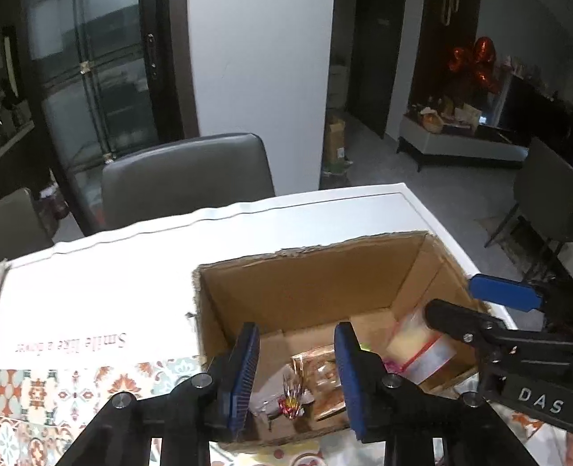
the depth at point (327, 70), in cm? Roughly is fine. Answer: Close to 108 cm.
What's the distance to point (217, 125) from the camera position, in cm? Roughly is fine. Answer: The camera is 114 cm from point (217, 125).
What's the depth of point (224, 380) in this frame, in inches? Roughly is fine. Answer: Maybe 3 in.
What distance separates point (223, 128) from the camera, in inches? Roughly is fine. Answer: It's about 46 in away.
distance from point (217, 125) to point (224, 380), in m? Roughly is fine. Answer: approx 1.22 m
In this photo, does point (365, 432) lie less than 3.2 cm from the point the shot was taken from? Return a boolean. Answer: False
